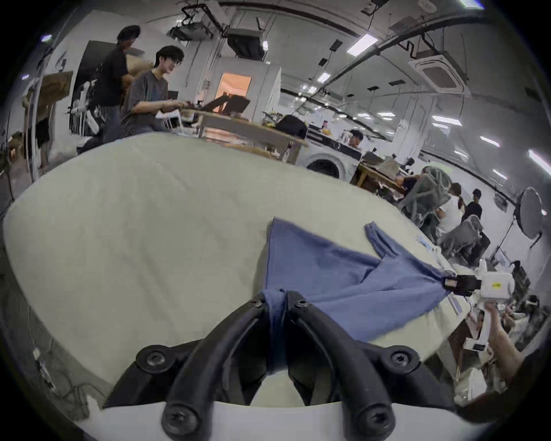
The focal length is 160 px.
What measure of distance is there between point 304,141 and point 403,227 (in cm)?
100.3

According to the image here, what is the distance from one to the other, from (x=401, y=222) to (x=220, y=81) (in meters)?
6.717

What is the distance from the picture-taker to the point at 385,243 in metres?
0.412

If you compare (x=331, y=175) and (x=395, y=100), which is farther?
(x=395, y=100)

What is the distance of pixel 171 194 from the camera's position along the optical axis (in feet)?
1.035

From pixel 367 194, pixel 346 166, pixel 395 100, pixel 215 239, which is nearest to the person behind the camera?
pixel 215 239

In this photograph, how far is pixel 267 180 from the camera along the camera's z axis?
58.1cm

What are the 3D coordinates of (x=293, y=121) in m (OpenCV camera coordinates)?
(0.147, -0.812, 1.177)

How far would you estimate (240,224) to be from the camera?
314mm

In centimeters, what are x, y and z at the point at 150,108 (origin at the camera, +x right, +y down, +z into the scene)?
(-93.4, -83.9, 78.5)

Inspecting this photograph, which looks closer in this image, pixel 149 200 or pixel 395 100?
pixel 149 200

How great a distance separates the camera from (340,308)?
155 mm

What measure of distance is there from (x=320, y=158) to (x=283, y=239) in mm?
1297

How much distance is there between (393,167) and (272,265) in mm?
1829

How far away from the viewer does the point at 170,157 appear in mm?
495

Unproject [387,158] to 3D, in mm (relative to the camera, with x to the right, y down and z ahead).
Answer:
(1250, -704, 1461)

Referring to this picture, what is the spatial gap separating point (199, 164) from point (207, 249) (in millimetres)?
405

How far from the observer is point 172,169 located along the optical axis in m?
0.415

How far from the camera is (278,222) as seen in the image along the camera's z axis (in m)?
0.330

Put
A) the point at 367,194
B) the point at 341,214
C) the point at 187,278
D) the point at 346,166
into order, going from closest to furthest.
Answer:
the point at 187,278
the point at 341,214
the point at 367,194
the point at 346,166

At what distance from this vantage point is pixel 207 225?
0.916ft

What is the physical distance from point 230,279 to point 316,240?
0.180m

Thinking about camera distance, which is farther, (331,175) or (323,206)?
(331,175)
